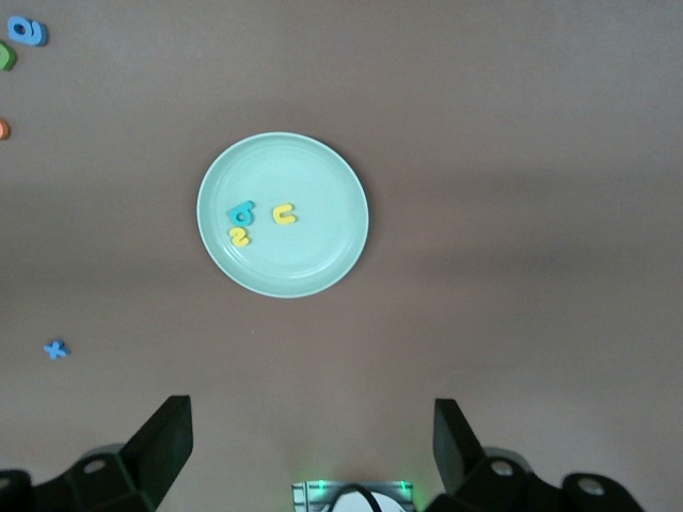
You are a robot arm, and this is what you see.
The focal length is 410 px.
the round pale mint-green plate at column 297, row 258 relative to gripper (cm; use signs: + is right and down and forward): [-4, -2, 36]
